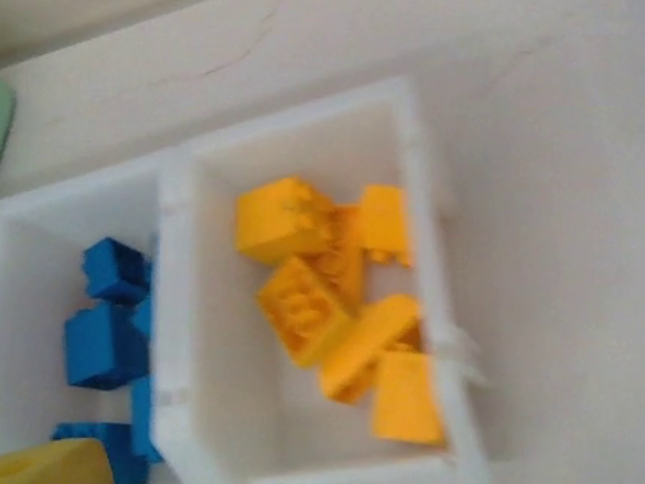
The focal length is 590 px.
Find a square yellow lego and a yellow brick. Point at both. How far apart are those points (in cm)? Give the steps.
Square yellow lego: at (308, 314), depth ≈ 27.4 cm
Yellow brick: at (406, 411), depth ≈ 25.7 cm
Difference in the image plane ≈ 6.1 cm
Depth difference = 27.4 - 25.7 = 1.7 cm
Total distance = √(difference in the image plane² + depth difference²) = √(6.1² + 1.7²) = 6.3 cm
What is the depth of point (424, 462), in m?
0.24
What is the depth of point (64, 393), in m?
0.32
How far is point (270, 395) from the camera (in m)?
0.30
